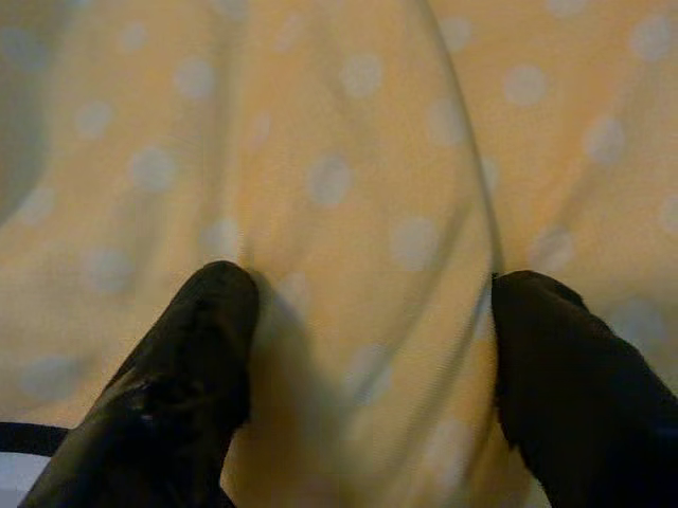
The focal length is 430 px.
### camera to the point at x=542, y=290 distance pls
about 8.6 cm

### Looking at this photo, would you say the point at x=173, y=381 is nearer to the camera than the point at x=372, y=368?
yes

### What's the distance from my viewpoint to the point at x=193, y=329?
about 7.3 cm

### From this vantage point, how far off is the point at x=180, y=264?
about 10.3 cm

